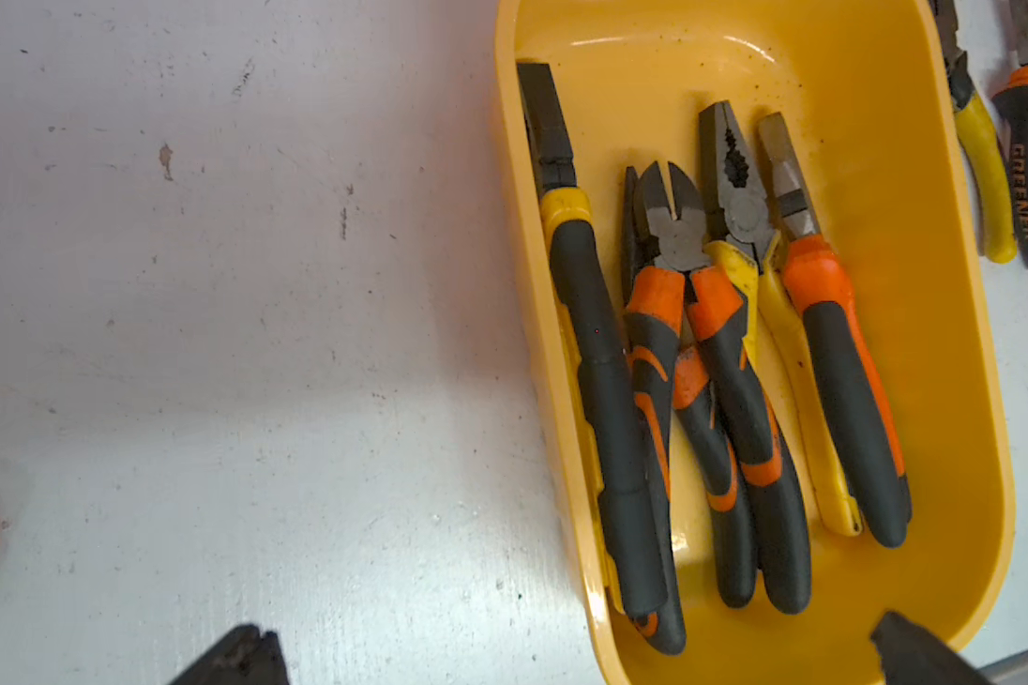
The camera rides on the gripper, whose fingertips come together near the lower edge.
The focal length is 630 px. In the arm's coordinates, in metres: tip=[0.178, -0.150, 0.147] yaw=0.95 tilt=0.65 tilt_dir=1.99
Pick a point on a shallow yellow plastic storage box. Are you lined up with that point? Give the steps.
Shallow yellow plastic storage box: pixel (684, 0)
Spot straight below the gripper: (433, 489)
Offset right in the image ≈ 0.093 m
Offset up in the image ≈ 0.173 m
Image right, in the arm's axes = (cos(yaw), sin(yaw)) = (cos(0.95), sin(0.95)) = (0.582, 0.813)
Image up, in the arm's axes = (-sin(yaw), cos(yaw)) = (-0.813, 0.582)
Move = offset right × image right + offset up × image up = 0.093 × (0.582, 0.813) + 0.173 × (-0.813, 0.582) = (-0.087, 0.176) m
Target = tip + move = (0.178, -0.150) + (-0.087, 0.176) = (0.091, 0.026) m
Length of the move = √((-0.087)² + 0.176²) = 0.196 m
Lined up (within 0.02 m)? 0.196 ≥ 0.02, so no
